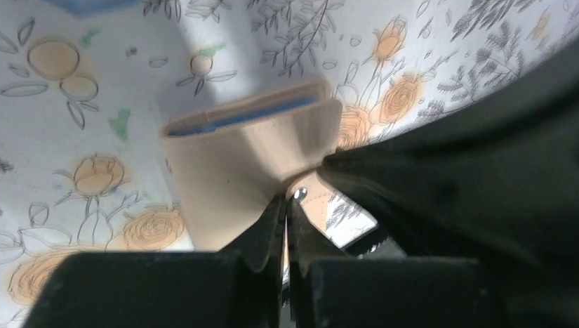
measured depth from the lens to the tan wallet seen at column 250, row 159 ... 4.9 in
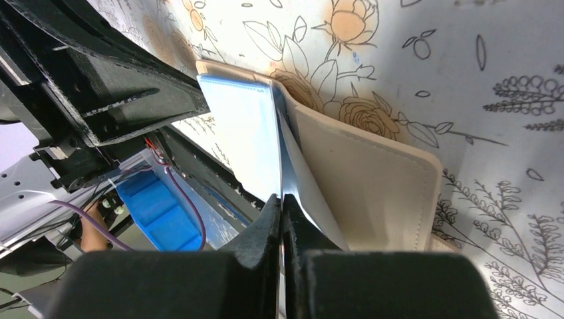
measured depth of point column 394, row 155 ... 4.0 in
